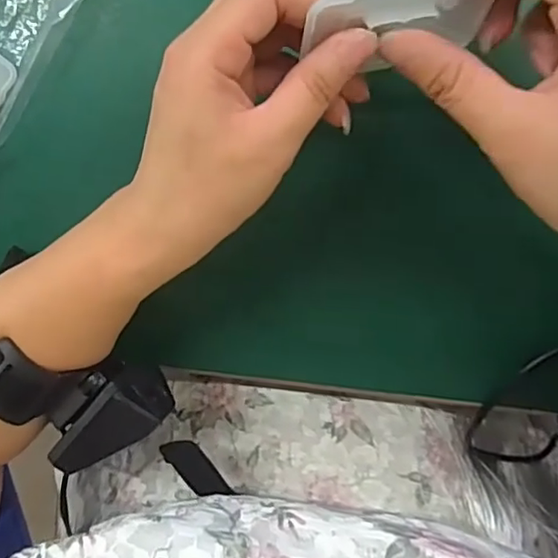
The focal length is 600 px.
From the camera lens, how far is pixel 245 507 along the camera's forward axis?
0.270 metres

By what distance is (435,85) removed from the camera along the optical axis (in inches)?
8.85

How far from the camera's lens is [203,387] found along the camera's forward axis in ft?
1.239

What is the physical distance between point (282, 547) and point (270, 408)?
0.383 ft

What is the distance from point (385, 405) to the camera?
1.216 ft

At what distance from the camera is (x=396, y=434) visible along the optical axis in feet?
1.180

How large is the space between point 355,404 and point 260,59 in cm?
20.6

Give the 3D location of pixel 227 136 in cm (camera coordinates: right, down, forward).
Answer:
(-1.9, -5.1, 20.6)

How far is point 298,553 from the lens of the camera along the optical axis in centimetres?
24.7

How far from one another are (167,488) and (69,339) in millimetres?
145

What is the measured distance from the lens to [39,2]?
277 mm

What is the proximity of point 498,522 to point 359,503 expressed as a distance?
0.068 metres

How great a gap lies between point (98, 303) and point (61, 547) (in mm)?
93

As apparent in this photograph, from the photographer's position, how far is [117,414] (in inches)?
10.67

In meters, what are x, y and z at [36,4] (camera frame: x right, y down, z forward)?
(-0.126, -0.144, 0.278)

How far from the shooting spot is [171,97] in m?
0.206

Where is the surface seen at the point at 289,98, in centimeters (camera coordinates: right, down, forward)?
(0.3, -6.6, 21.3)

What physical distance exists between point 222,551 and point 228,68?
178 millimetres
